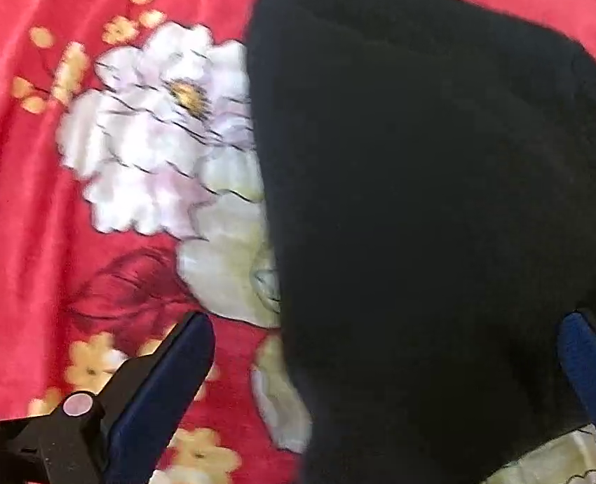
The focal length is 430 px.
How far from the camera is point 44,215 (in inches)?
7.23

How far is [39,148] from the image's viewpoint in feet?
0.652

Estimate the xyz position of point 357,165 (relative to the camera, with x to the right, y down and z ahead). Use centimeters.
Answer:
(2.0, -2.6, 14.8)

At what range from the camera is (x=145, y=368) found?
9.0 centimetres

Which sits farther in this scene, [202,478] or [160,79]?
[160,79]

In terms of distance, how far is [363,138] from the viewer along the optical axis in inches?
5.91

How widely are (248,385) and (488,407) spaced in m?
0.091

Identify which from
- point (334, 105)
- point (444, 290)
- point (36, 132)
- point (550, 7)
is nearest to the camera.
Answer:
point (444, 290)

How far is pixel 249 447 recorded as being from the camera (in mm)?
153

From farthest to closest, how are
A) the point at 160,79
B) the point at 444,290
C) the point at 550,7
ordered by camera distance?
1. the point at 550,7
2. the point at 160,79
3. the point at 444,290

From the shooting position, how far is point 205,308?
7.00 inches

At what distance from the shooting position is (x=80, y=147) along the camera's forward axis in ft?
0.674

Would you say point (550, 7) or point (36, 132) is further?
point (550, 7)

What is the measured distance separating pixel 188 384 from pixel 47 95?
8.00 inches

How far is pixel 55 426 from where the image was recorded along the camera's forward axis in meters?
0.068

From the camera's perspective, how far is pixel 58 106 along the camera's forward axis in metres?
0.213

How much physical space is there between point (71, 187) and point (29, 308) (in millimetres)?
63

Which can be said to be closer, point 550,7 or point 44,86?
point 44,86

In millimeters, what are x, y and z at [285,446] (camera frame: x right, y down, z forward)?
(-8, 79, 155)

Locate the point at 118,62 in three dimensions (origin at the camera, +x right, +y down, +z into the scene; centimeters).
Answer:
(-11.6, -10.5, 23.5)

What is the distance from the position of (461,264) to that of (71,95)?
0.226 metres

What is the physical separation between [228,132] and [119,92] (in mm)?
74

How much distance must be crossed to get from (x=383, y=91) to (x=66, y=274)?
0.157 m
